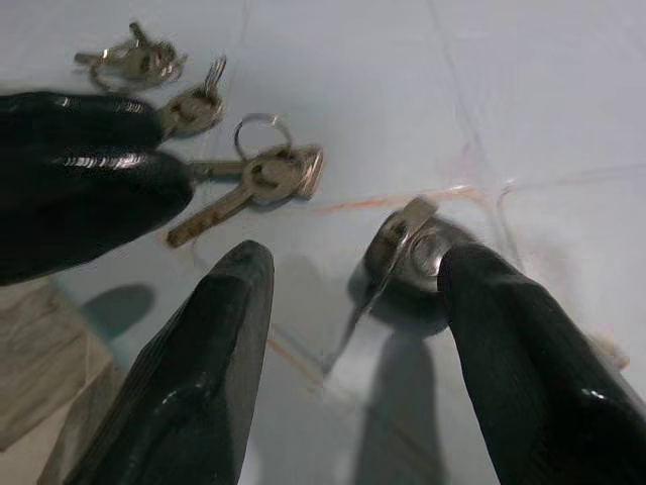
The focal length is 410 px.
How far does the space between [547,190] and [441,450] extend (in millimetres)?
93

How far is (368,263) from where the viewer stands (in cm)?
12.5

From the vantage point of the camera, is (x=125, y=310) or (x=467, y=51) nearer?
(x=125, y=310)

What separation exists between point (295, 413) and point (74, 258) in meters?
0.06

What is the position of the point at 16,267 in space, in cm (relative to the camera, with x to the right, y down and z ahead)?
(-6.7, 0.6, 8.7)

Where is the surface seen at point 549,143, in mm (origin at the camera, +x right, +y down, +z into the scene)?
(83, -35, 154)

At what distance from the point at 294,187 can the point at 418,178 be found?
0.04 metres

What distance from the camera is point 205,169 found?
0.493ft

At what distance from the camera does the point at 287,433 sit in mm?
99

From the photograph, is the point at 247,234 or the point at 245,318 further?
the point at 247,234

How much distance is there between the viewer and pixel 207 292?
7.4 centimetres

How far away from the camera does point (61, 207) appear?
8.2 centimetres

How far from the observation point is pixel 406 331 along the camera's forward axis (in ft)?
0.38

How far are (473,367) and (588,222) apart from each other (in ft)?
0.25

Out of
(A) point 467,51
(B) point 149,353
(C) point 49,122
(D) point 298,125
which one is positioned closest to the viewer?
(B) point 149,353

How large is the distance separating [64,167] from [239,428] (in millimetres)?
61

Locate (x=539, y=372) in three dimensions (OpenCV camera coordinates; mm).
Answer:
(31, 20, 60)

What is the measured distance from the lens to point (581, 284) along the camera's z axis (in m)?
0.12

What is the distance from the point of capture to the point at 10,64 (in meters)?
0.18

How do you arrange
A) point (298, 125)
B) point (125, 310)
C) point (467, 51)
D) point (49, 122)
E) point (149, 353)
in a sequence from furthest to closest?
point (467, 51) > point (298, 125) > point (125, 310) > point (49, 122) > point (149, 353)

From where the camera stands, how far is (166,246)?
0.14 m

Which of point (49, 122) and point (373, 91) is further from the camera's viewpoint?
point (373, 91)

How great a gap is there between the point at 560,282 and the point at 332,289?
2.65 inches
